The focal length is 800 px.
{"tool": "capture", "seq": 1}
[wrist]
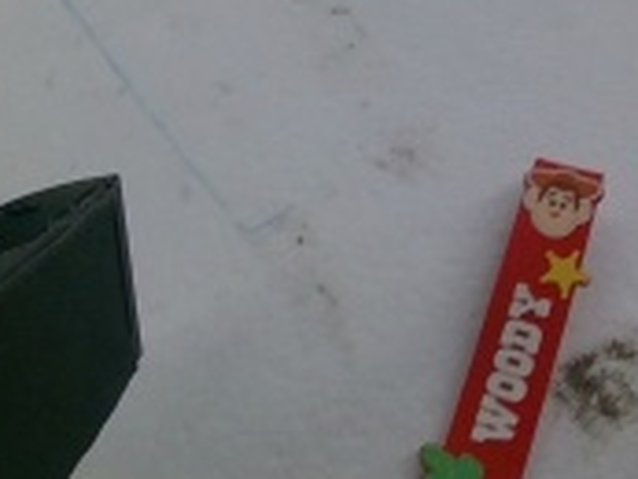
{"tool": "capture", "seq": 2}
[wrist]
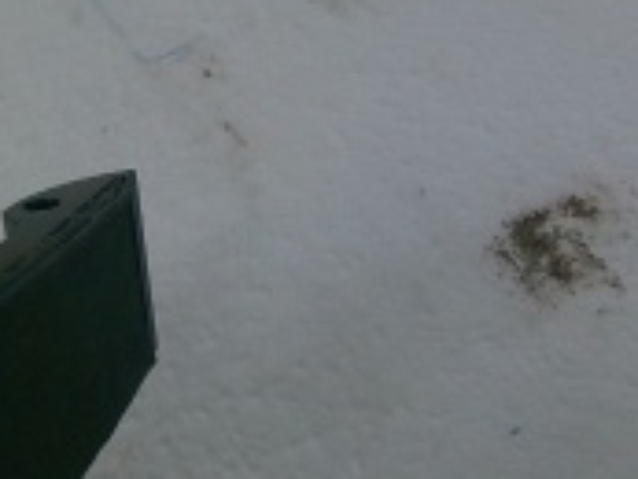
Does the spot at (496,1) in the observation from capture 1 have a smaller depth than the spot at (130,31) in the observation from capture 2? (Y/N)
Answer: N
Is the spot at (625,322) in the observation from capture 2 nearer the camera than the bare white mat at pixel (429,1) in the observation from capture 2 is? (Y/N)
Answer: Y
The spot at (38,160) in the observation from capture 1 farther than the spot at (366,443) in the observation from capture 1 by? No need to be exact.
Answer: approx. 43 millimeters
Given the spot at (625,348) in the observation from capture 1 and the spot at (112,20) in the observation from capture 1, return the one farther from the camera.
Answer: the spot at (112,20) in the observation from capture 1
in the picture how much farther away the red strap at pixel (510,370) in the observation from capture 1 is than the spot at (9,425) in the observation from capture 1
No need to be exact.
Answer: approx. 86 millimeters
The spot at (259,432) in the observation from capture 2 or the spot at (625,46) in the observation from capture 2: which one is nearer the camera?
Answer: the spot at (259,432) in the observation from capture 2
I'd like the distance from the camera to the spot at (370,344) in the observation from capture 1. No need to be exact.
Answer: approx. 174 millimeters
